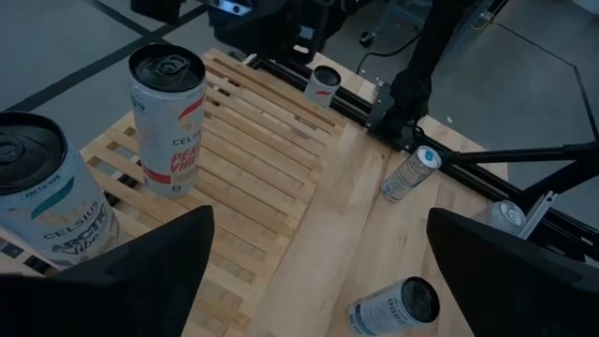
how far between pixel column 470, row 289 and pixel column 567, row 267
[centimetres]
2.7 cm
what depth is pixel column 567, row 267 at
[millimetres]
65 mm
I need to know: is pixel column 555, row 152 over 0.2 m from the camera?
Yes
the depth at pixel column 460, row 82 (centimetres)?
286.1 cm
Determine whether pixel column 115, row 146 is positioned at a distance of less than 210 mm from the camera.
No
